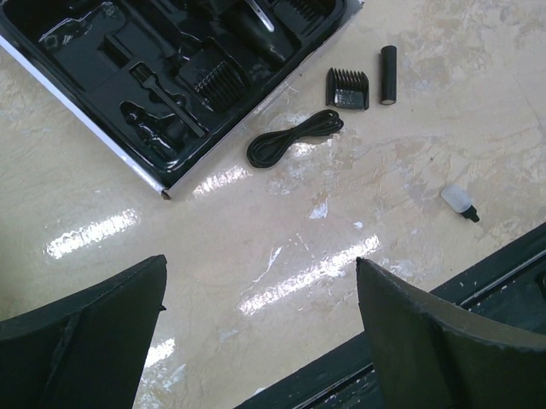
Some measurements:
Question: which way does the black cylinder move in the image to get to the black cap at (471, 213), up or down?
Answer: down

Question: Are the fingers to the left of the black cap at (471, 213)? (yes/no)
Answer: yes

Question: State whether the black cylinder lies to the right or left of the black cap at (471, 213) as seen in the image.
Answer: left

